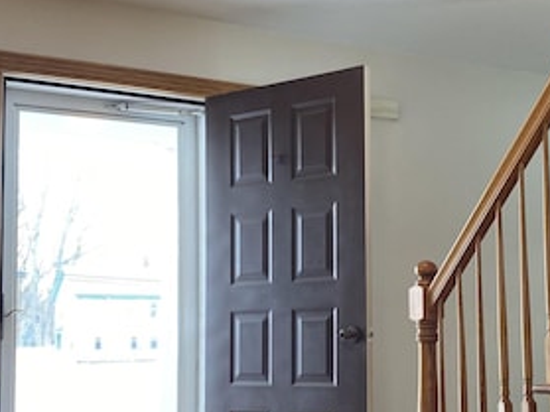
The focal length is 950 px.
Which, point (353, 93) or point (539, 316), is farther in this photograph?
point (539, 316)

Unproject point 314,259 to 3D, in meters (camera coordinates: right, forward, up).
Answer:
(0.17, 3.95, -0.22)

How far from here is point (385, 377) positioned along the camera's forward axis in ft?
15.3

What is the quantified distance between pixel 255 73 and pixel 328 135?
0.71 m

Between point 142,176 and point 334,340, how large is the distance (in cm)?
125

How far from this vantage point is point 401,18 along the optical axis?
446cm

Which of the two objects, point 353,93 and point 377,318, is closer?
point 353,93

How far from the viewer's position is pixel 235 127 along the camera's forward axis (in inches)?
169

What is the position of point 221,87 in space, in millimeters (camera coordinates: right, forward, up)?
(-235, 4434, 535)

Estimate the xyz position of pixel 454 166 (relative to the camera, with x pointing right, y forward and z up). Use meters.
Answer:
(0.95, 4.99, 0.21)

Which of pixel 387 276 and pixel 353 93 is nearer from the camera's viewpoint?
pixel 353 93

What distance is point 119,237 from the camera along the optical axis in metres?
4.38

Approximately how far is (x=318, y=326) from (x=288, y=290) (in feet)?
0.71

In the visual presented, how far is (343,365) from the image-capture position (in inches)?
148

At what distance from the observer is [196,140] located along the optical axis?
14.9ft

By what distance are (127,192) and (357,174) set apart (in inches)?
45.5

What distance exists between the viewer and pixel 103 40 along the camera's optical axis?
425cm

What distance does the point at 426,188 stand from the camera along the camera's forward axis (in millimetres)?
4903

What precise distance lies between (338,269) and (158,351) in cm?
105

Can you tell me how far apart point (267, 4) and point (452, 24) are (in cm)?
91

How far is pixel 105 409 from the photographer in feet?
14.0
